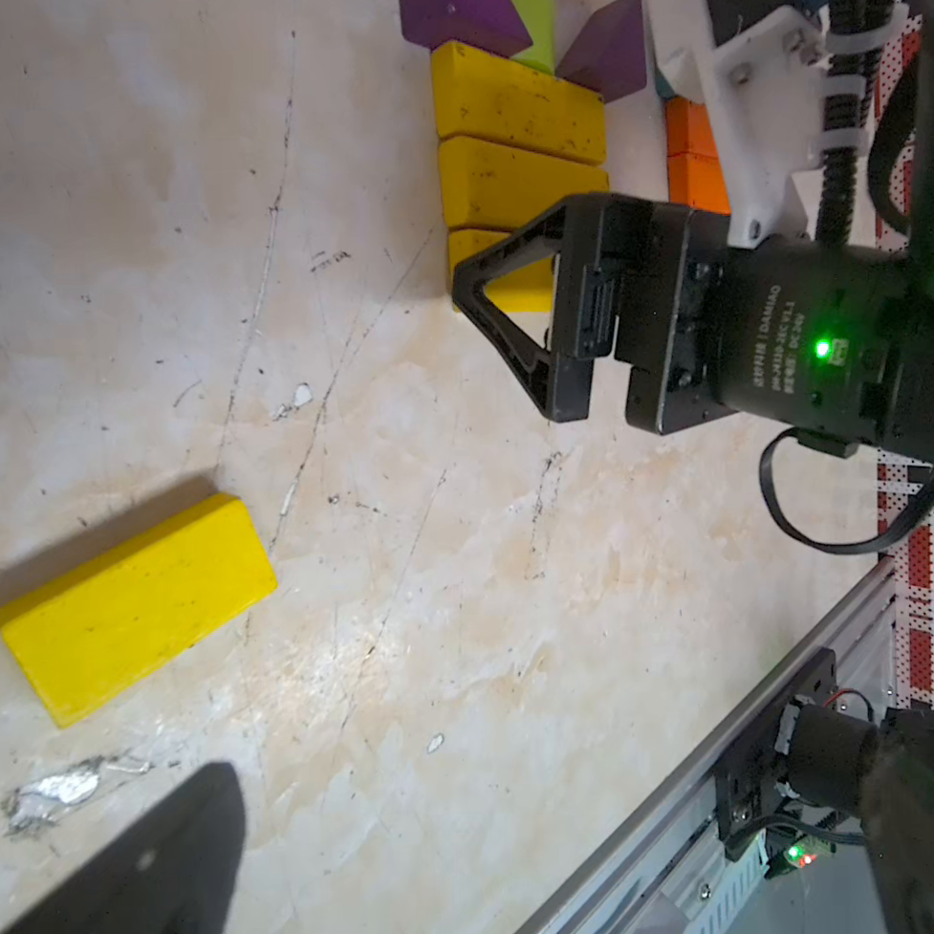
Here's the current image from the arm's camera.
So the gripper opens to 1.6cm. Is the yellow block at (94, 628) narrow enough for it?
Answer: no
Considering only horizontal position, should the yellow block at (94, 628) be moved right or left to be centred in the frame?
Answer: right
